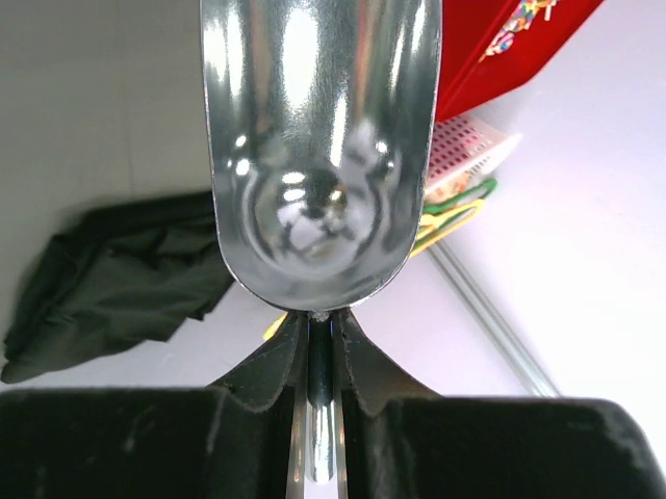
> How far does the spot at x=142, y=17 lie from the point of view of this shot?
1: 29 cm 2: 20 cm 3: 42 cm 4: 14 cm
2: 20 cm
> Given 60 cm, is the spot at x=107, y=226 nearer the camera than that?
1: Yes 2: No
1: Yes
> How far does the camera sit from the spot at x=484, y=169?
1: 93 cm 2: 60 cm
2: 60 cm
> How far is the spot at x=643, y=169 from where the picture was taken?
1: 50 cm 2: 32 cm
1: 50 cm
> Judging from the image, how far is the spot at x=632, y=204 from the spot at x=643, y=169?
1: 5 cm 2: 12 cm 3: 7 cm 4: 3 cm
1: 5 cm
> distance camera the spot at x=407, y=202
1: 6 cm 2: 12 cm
2: 12 cm
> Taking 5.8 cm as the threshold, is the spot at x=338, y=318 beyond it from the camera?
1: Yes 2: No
1: Yes
